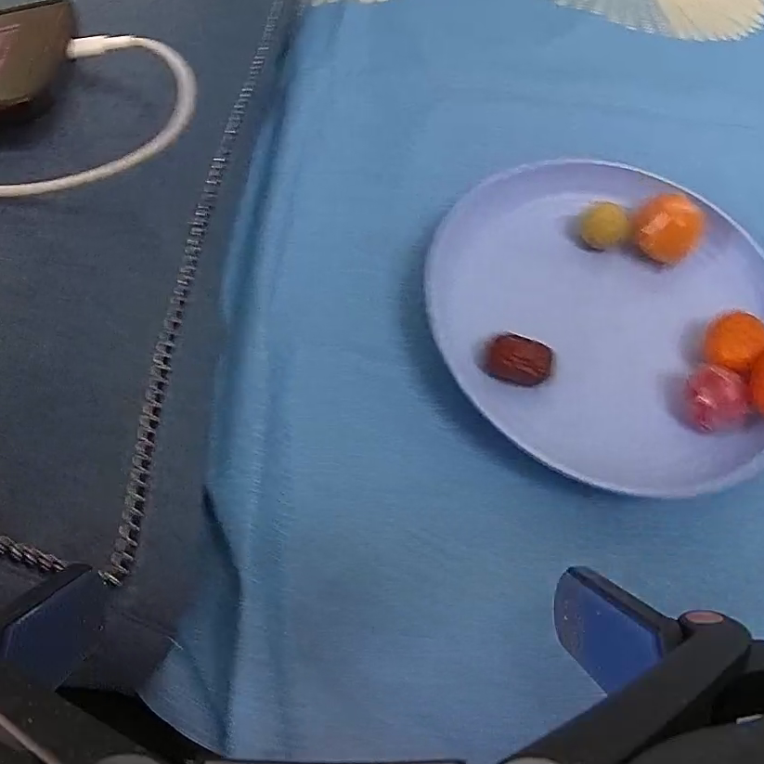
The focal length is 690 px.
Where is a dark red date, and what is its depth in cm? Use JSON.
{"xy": [518, 358], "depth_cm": 30.6}
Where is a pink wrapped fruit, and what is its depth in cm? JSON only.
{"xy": [718, 398], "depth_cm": 28.0}
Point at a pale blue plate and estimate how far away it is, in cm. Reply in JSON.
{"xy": [504, 287], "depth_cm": 33.7}
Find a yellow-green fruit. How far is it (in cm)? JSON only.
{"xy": [603, 224], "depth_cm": 33.9}
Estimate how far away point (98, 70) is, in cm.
24.3
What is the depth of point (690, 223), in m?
0.324
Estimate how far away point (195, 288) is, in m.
0.315
